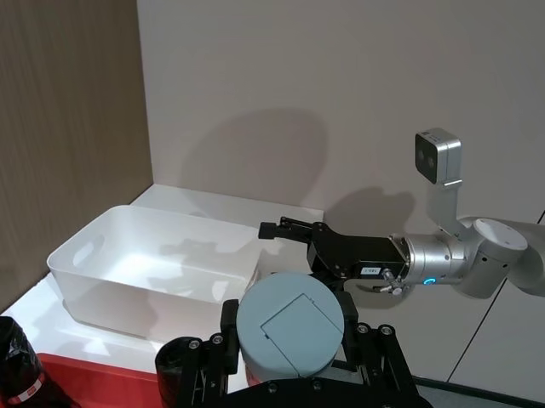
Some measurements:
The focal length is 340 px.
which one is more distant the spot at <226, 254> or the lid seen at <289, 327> The spot at <226, 254>.
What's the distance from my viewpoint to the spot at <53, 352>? 48.6 cm.
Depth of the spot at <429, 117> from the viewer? 78.2 cm.
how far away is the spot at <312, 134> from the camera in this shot 84.1 cm.
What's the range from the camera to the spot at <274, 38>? 75.7 cm.
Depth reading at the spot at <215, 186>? 94.4 cm.
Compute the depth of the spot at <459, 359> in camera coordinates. 111.1 cm.
